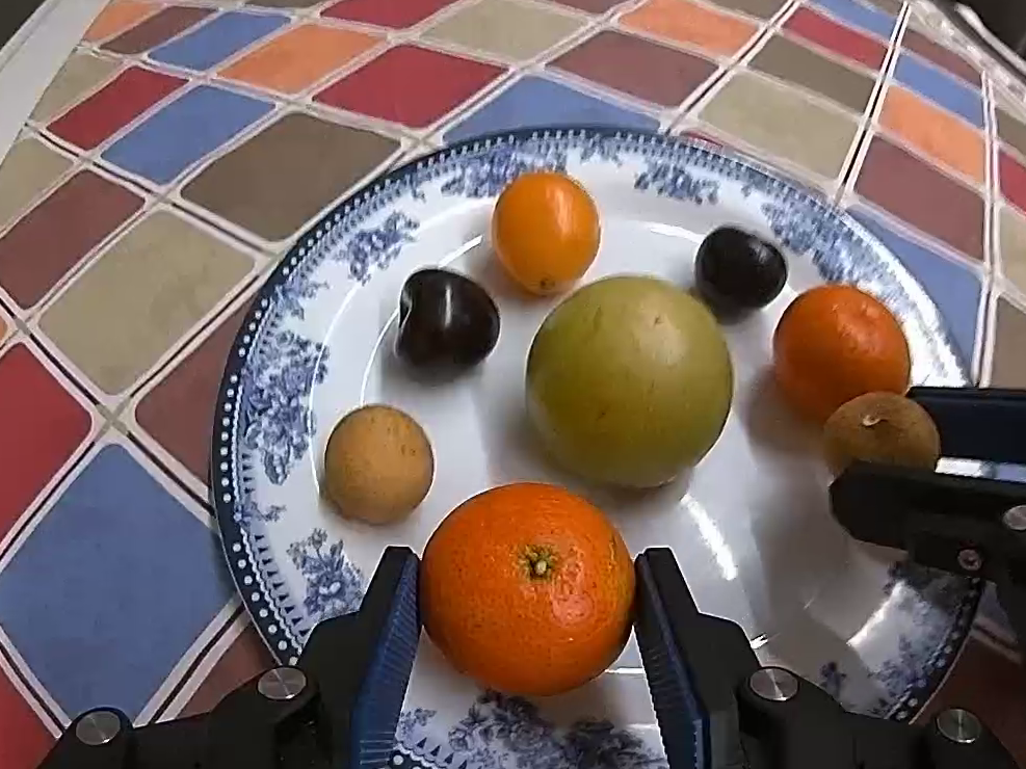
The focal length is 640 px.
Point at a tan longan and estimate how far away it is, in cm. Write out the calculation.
Location: (377, 463)
Edges: (377, 404), (377, 525)
Size in pixels = 525 - 404 = 121 px
Actual size ≈ 2.7 cm
Distance from the camera = focal length × actual size / size in pixels = 640 × 2.7 / 121 = 14.3 cm
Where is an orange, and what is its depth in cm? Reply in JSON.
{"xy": [529, 587], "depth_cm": 10.0}
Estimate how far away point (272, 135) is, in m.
0.238
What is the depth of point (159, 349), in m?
0.178
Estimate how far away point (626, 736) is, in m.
0.119
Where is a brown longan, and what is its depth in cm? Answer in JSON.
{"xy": [882, 429], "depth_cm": 12.4}
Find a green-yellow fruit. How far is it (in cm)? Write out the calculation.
Location: (628, 383)
Edges: (629, 275), (629, 491)
Size in pixels = 491 - 275 = 216 px
Actual size ≈ 4.8 cm
Distance from the camera = focal length × actual size / size in pixels = 640 × 4.8 / 216 = 14.2 cm
